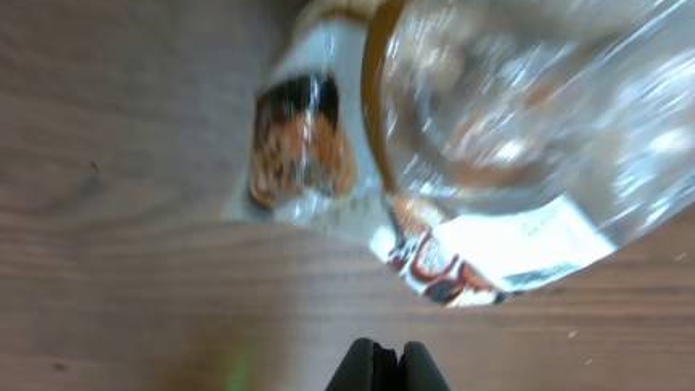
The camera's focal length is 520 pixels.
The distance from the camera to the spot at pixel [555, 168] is 0.13 m.
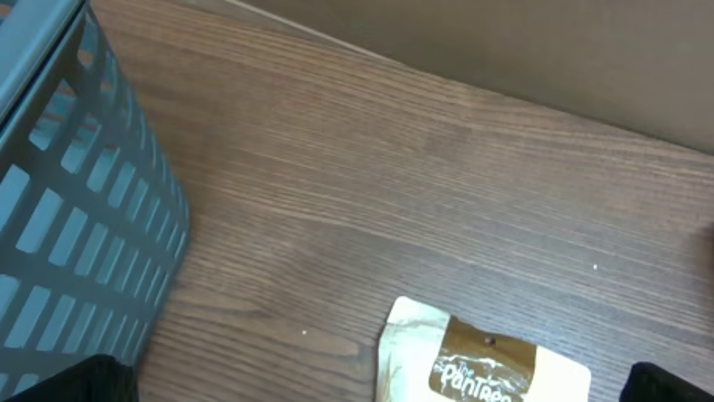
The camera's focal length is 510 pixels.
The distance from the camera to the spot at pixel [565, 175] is 0.44 m.
